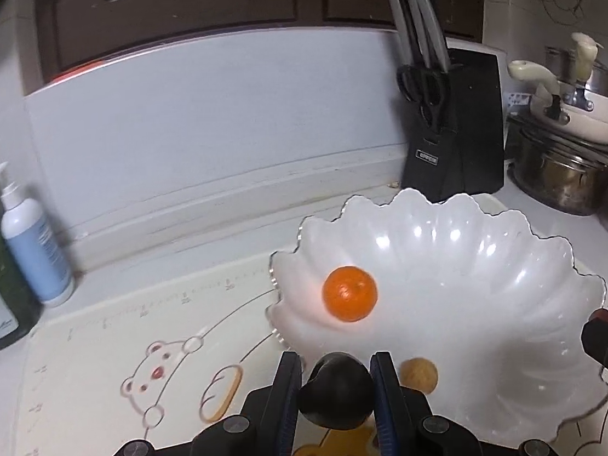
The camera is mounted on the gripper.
How far into the scene is the large orange, counting from the camera? A rough figure will do. -> 274 millimetres
the large orange how wide
A rough figure will do. -> 46 millimetres
For the scalloped white bowl and the knife block, which is farther from the camera? -> The knife block
